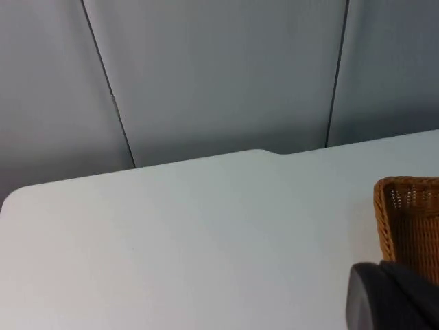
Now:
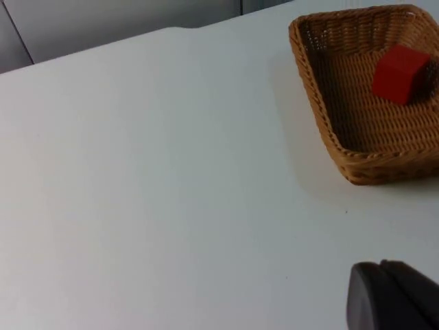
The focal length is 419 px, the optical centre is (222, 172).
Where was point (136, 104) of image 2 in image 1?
[219, 230]
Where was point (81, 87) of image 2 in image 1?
[173, 201]
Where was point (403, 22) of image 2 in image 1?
out of view
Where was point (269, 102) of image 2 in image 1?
[345, 254]
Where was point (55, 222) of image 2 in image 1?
out of view
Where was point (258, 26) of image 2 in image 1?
[342, 162]
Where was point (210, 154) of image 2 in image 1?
[283, 302]
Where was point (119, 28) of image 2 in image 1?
[213, 143]
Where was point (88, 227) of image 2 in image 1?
out of view
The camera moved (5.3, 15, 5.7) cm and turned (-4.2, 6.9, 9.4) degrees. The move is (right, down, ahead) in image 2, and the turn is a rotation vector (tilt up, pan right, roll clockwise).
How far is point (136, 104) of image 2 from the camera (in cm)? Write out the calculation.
Same point in image 1: (219, 230)
Lens distortion: small
Corrected for the turn = (219, 230) rotated by (4.2, -6.9, -9.4) degrees = (176, 203)
Shift in y = 203 - 104 = 99 px
Pixels from centre = 203 - 172 = 31 px
Depth = (focal length * move down - pixels from centre * move ahead) / shift = (419 * 15 - 31 * 5.7) / 99 = (6285 - 176.7) / 99 = 6108.3 / 99 = 61.7 cm
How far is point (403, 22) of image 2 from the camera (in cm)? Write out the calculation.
Same point in image 1: out of view, so can't triangulate
Estimated depth: about 62.3 cm
